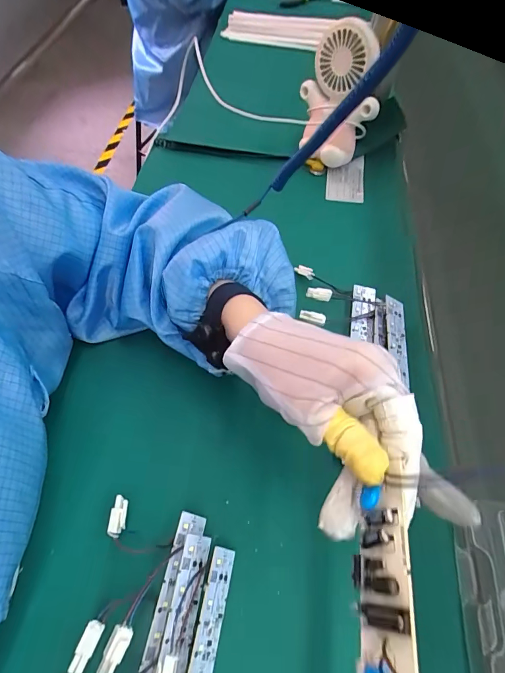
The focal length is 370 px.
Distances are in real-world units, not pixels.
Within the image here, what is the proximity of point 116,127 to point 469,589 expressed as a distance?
7.547 feet

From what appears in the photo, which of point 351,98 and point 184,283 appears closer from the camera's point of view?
point 351,98

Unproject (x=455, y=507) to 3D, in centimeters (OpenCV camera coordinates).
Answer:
(10.2, 8.6, 18.8)

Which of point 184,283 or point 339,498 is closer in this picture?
point 339,498

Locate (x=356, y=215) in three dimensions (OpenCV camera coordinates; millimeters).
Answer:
(140, -163, 504)

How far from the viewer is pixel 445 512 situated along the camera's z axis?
0.627 feet

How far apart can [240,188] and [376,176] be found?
211 mm

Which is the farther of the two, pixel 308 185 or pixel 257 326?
pixel 308 185

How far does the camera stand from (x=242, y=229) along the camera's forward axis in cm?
26.7

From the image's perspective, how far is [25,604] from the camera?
264mm

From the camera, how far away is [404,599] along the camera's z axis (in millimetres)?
141

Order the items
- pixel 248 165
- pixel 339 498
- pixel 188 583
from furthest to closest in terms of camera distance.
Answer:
pixel 248 165 → pixel 188 583 → pixel 339 498

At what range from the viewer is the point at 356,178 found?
0.508m

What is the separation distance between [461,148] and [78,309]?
440mm

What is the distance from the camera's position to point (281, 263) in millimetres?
287

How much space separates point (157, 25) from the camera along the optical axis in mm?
1164

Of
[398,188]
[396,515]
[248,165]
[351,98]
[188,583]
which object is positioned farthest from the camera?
[248,165]

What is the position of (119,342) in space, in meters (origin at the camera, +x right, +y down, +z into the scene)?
(-0.134, 0.006, 0.379)

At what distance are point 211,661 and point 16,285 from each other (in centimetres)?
27.8

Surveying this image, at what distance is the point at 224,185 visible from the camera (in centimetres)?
60.3

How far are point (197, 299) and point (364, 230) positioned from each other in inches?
13.16

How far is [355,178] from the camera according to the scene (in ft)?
1.669

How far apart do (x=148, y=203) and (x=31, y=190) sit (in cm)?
9.4
